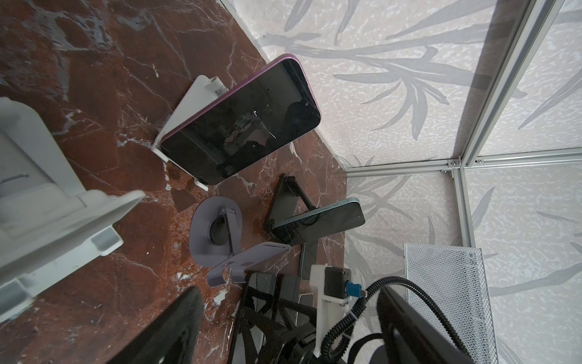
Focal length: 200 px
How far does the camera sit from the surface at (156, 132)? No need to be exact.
approx. 21 centimeters
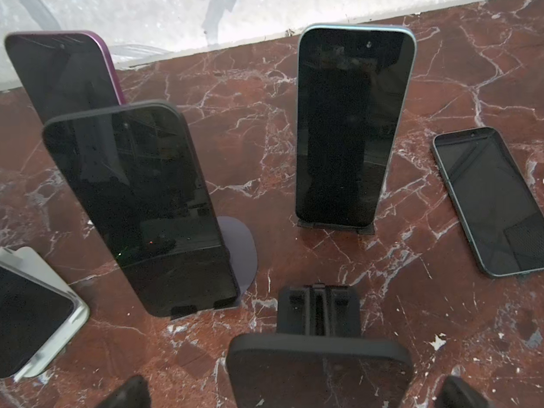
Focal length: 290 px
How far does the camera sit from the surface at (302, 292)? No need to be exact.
approx. 24 centimeters
